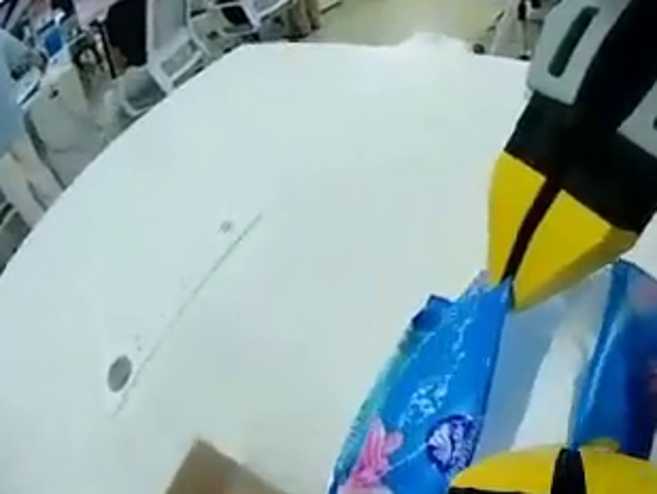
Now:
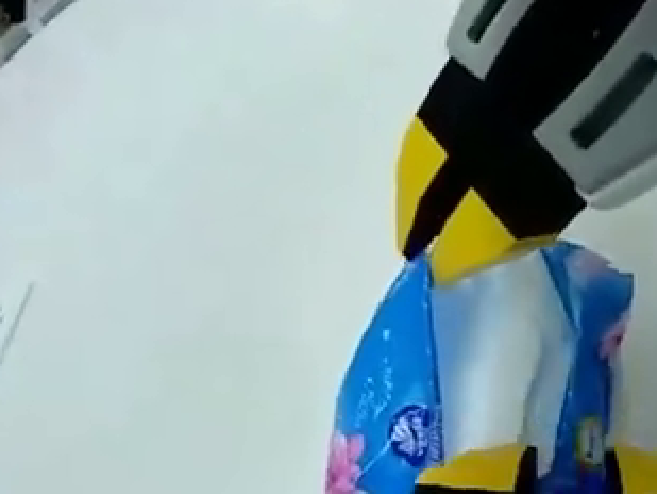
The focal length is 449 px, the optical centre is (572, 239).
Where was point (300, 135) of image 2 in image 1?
[442, 143]
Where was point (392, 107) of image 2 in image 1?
[493, 130]
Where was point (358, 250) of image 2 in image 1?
[476, 192]
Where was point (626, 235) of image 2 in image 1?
hidden
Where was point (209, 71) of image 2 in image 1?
[375, 108]
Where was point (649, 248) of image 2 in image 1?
hidden
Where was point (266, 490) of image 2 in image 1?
[418, 283]
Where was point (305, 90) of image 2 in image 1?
[441, 121]
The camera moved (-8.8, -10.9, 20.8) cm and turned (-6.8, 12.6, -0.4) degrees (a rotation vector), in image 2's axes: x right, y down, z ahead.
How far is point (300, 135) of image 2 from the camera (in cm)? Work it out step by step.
Same point in image 1: (442, 143)
Lens distortion: too large to triangulate
Estimated depth ≈ 24.9 cm
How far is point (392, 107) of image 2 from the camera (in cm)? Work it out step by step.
Same point in image 1: (493, 130)
Lens distortion: too large to triangulate
Estimated depth ≈ 28.5 cm
